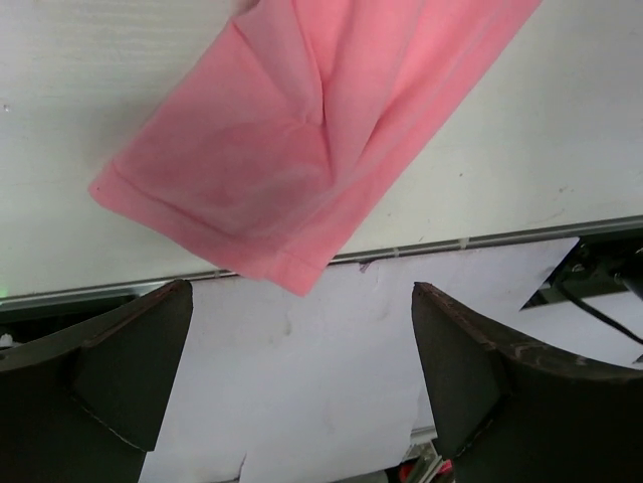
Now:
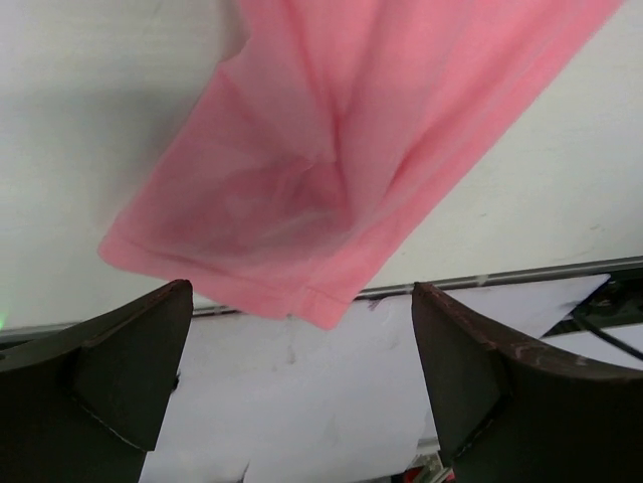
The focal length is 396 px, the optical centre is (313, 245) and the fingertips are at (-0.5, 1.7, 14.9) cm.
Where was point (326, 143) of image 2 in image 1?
[315, 104]
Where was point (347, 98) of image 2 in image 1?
[331, 61]
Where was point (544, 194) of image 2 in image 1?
[513, 154]
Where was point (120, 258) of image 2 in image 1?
[113, 199]
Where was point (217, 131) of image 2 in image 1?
[220, 81]
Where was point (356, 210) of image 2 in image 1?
[336, 171]
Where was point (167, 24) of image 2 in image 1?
out of view
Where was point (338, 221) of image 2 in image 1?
[320, 181]
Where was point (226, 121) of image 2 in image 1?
[229, 72]
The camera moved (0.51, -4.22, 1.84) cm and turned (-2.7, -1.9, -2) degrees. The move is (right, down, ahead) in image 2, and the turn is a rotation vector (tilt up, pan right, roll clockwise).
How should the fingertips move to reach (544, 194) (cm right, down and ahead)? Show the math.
In image 1: (513, 154)
Lens distortion: small
With the camera's turn undone = (513, 154) rotated by (2.7, 1.9, 2) degrees = (536, 140)
Shift in y = 140 - 194 = -54 px
Pixels from centre = 140 - 245 = -105 px
Depth = (focal length * move down - pixels from centre * move ahead) / shift = (396 * (-4.22) - (-105) * 1.84) / (-54) = (-1671.12 - (-193.2)) / (-54) = -1477.92 / (-54) = 27.4 cm
Right of the camera = (x - centre x) * depth / focal length = (544 - 313) * 27.4 / 396 = 16.0 cm
Down from the camera = (y - centre y) * depth / focal length = (194 - 245) * 27.4 / 396 = -3.5 cm
Offset = (right, down, depth) - fingertips = (16.0, -3.5, 27.4) - (-0.5, 1.7, 14.9) = (16.5, -5.2, 12.5) cm
Between the fingers? no
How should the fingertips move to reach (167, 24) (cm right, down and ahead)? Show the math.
In image 1: out of view, so can't triangulate
Estimated depth: about 15.4 cm
Right of the camera: about -5.8 cm
Down from the camera: about -8.7 cm
Offset = (right, down, depth) - fingertips = (-5.8, -8.7, 15.4) - (-0.5, 1.7, 14.9) = (-5.3, -10.4, 0.5) cm
Between the fingers? no
